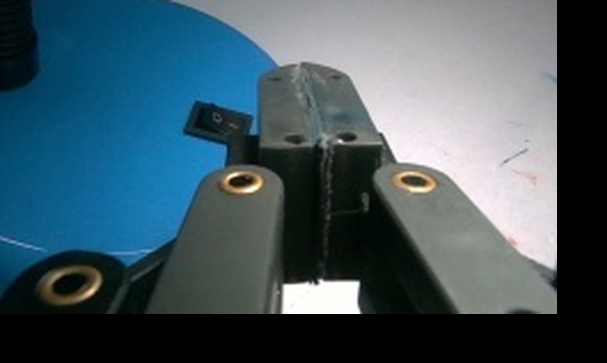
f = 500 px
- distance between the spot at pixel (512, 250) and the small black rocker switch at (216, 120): 0.121 meters
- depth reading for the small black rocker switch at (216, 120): 0.170 meters
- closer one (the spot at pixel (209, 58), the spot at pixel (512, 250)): the spot at pixel (512, 250)
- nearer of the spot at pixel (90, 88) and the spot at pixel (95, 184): the spot at pixel (95, 184)
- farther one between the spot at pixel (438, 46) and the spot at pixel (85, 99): the spot at pixel (438, 46)
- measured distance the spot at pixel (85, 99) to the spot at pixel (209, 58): 0.051 meters
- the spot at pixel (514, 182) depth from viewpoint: 0.228 meters
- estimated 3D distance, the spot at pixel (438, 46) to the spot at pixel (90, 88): 0.200 meters
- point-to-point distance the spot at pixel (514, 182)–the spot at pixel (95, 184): 0.181 meters
